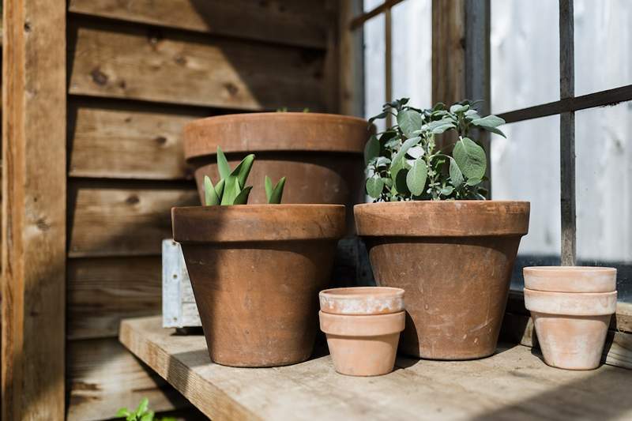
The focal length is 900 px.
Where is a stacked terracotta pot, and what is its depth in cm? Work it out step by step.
Pixel: (571, 312)
Opposite edges: (566, 267), (577, 369)
Apparent size = √((577 − 566)² + (369 − 267)²) = 103 px
Real size ≈ 11.8 cm
Depth = focal length × real size ÷ apparent size = 900 × 11.8 ÷ 103 = 103.1 cm
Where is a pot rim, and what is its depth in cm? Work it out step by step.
Pixel: (271, 134)
Opposite edges: (184, 136), (370, 131)
Apparent size = √((370 − 184)² + (136 − 131)²) = 186 px
Real size ≈ 26.1 cm
Depth = focal length × real size ÷ apparent size = 900 × 26.1 ÷ 186 = 126.3 cm
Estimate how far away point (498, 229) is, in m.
1.068
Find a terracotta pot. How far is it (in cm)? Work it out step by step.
Pixel: (285, 153)
Opposite edges: (184, 139), (363, 164)
Apparent size = √((363 − 184)² + (164 − 139)²) = 181 px
Real size ≈ 25.3 cm
Depth = focal length × real size ÷ apparent size = 900 × 25.3 ÷ 181 = 125.8 cm
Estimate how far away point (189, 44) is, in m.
1.515
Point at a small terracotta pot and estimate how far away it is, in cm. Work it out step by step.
Pixel: (258, 276)
Opposite edges: (255, 366), (261, 204)
Apparent size = √((261 − 255)² + (366 − 204)²) = 162 px
Real size ≈ 19.5 cm
Depth = focal length × real size ÷ apparent size = 900 × 19.5 ÷ 162 = 108.3 cm
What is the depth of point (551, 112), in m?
1.220
